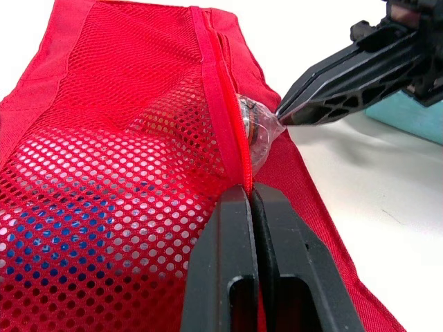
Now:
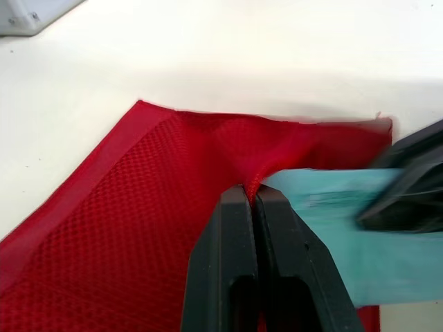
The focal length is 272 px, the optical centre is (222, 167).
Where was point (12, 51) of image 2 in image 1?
out of view
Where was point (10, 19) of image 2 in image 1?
out of view
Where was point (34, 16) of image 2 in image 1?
out of view
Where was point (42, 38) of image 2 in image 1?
out of view
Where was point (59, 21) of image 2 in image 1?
out of view
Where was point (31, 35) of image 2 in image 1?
out of view
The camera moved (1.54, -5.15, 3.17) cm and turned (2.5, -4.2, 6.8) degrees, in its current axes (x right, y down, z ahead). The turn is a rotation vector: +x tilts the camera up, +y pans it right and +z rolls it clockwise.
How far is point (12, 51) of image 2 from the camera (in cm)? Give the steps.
In image 1: out of view, so can't triangulate
Estimated depth ≈ 30.0 cm
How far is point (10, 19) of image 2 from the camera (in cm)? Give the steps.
In image 1: out of view, so can't triangulate
Estimated depth ≈ 30.3 cm
